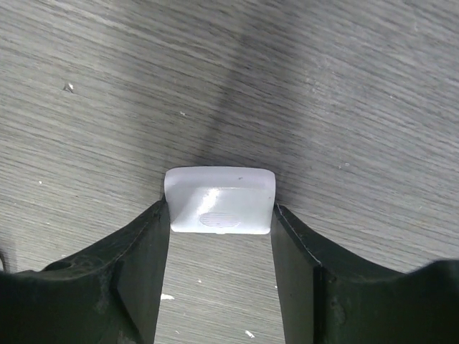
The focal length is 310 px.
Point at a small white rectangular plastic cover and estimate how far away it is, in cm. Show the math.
Pixel: (219, 197)
Edges: (166, 199), (274, 201)
Apparent span = √((274 − 166)² + (201 − 199)²) = 108 px
Physical span ≈ 4.8 cm
Depth = focal length × physical span / apparent span = 310 × 4.8 / 108 = 13.8 cm
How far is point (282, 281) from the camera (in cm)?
11.2
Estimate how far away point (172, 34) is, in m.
0.110
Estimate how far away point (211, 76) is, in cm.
11.7
